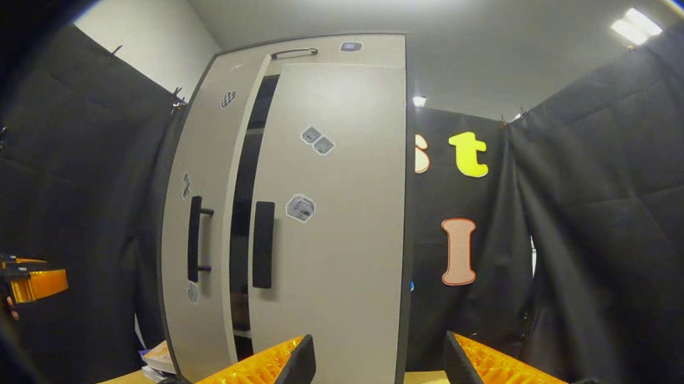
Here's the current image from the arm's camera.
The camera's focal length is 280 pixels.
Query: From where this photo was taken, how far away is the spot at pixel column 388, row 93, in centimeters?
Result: About 45.6 centimeters from the camera.
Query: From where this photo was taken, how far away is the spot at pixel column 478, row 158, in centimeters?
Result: About 107.9 centimeters from the camera.
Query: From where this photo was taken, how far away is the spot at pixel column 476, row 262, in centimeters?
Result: About 92.9 centimeters from the camera.
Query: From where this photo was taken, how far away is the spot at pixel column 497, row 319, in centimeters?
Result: About 83.2 centimeters from the camera.
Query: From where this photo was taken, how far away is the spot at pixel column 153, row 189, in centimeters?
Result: About 126.2 centimeters from the camera.
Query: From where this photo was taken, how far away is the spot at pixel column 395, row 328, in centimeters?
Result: About 37.1 centimeters from the camera.
